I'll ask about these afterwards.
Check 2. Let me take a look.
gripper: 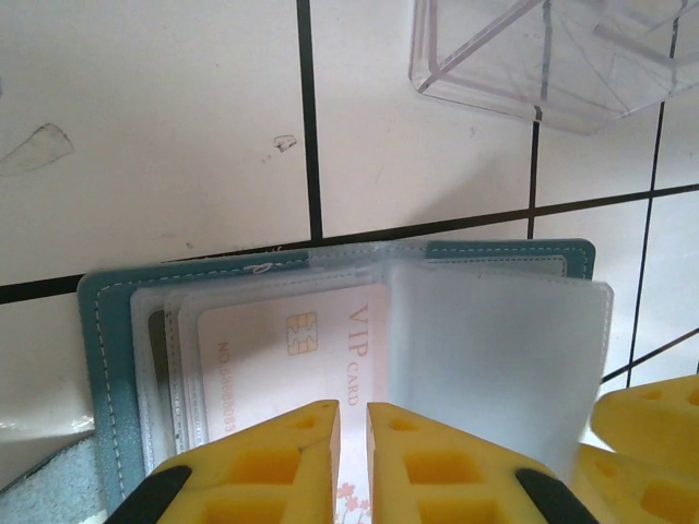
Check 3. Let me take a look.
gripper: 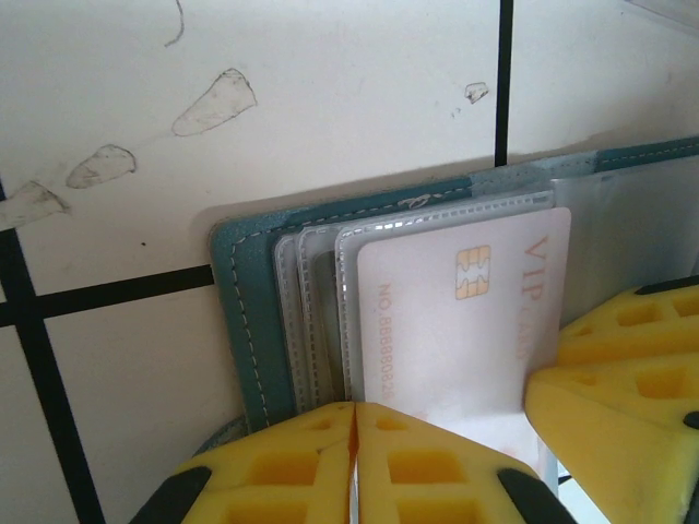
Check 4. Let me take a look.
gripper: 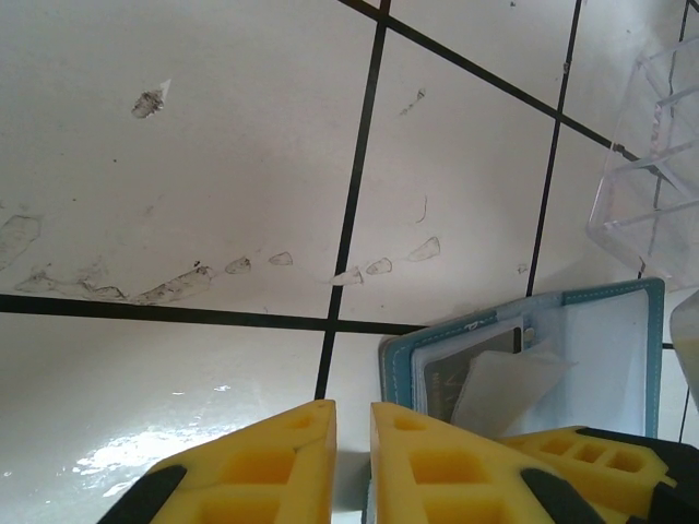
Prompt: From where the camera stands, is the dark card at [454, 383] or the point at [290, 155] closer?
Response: The point at [290, 155]

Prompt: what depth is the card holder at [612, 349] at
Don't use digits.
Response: Twenty-two centimetres

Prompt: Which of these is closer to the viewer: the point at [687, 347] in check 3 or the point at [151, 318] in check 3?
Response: The point at [151, 318] in check 3

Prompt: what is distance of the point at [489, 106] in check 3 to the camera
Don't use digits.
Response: Ten centimetres

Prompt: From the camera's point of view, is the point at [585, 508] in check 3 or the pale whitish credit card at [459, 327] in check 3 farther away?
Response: The point at [585, 508] in check 3

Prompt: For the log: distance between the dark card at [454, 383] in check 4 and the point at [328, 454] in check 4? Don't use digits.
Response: Ten centimetres

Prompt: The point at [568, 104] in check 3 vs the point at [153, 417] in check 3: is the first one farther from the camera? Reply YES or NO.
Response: YES

